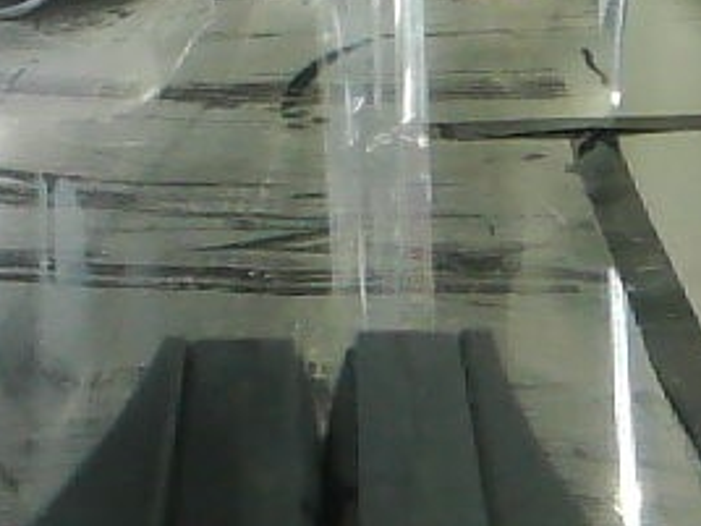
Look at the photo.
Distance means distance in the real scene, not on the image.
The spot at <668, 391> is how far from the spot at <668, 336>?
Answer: 2.5 cm.
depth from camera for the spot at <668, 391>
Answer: 31.2 cm.
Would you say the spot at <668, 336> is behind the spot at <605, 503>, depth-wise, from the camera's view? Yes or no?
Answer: Yes.
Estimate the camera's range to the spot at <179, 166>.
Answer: 44.9 cm.
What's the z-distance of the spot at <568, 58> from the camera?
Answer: 54.2 cm.
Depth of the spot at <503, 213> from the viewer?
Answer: 40.5 cm.
